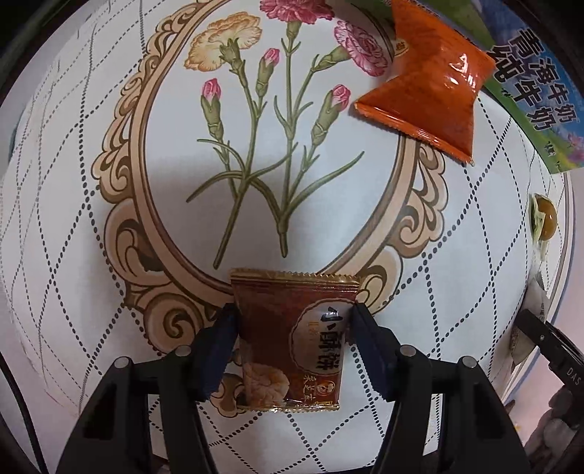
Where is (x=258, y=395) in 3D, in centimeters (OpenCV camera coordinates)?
(-2.0, 8.3, 10.5)

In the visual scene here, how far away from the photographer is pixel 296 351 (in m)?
0.104

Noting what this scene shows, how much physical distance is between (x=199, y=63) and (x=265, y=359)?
19.0 centimetres

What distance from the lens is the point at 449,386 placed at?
2.01 inches

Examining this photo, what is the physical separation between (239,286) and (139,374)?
2.36 inches

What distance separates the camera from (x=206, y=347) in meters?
0.071

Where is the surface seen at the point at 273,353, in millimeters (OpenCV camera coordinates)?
(-10, 53, 103)

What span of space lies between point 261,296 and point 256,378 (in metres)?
0.048

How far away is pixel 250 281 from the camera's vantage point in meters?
0.100

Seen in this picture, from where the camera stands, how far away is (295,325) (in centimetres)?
10.2

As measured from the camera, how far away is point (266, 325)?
0.102 meters

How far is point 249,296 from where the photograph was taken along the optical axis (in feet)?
0.331

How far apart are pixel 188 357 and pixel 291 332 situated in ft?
0.171

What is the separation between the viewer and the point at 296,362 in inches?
4.10

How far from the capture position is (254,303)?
0.332 feet

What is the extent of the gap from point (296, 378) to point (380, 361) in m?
0.057

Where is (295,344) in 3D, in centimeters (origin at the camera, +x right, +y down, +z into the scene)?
(0.1, 4.8, 10.3)
